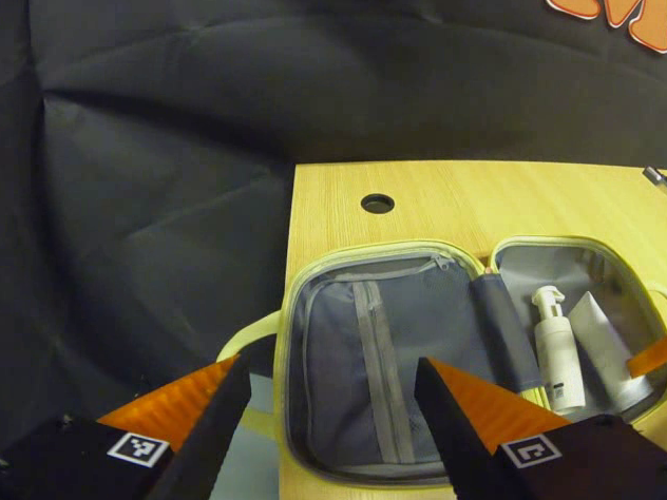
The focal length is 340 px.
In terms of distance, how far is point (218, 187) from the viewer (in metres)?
0.566

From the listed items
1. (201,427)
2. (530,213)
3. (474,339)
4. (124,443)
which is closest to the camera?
(124,443)

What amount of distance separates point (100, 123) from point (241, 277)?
1.422 feet

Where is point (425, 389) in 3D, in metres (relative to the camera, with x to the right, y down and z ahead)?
(0.041, 0.072, 0.137)

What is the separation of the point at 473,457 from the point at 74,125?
59.7 cm

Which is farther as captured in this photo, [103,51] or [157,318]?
[157,318]

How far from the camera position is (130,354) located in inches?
22.41

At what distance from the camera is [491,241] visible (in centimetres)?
48.2

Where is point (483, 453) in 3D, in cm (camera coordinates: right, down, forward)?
(4.4, 6.9, 7.5)

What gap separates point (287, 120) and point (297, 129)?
0.082ft

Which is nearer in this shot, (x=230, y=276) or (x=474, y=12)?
(x=474, y=12)

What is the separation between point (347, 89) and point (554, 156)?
0.502 m

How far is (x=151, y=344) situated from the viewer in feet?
1.998

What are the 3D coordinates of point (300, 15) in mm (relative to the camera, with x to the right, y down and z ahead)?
(-45, -356, 348)

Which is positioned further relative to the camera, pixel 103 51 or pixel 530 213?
pixel 530 213

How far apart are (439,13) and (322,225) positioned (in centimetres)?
40.5

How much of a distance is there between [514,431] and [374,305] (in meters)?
0.256

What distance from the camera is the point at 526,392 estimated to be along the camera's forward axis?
0.221 m

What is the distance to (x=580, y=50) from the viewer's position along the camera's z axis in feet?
1.229

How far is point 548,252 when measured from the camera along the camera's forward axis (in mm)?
363

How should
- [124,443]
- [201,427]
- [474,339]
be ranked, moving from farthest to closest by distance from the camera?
1. [474,339]
2. [201,427]
3. [124,443]

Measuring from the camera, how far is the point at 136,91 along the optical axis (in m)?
0.383

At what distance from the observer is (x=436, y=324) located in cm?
30.8
